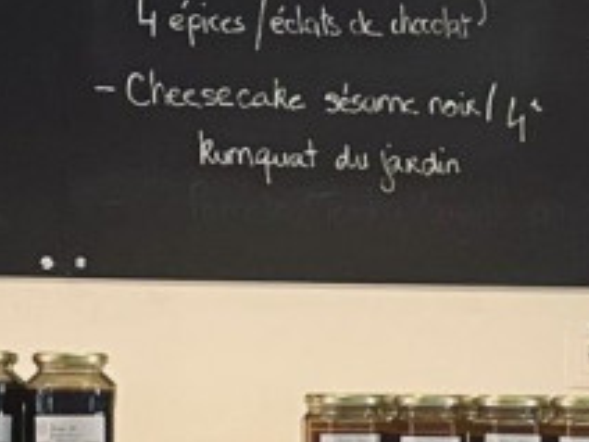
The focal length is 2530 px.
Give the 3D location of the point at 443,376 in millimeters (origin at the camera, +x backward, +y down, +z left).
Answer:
(-4280, 264, -253)

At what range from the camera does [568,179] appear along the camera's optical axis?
4.21 meters

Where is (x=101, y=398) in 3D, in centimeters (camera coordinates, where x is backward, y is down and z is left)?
(-266, 19, 20)

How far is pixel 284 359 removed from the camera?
14.0 feet

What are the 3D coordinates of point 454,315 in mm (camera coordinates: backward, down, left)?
(-4270, 160, -271)

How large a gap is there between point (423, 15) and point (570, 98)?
0.28m

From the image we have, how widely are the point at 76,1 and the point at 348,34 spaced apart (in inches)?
17.7

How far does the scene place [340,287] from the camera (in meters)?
4.23

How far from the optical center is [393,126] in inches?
165

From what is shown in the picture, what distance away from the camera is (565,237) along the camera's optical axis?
421cm

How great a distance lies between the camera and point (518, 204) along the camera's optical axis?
13.8 feet

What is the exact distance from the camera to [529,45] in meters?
4.21

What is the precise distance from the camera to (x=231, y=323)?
4.26 meters

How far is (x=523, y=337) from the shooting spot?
4.27m

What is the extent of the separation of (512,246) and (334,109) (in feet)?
1.23
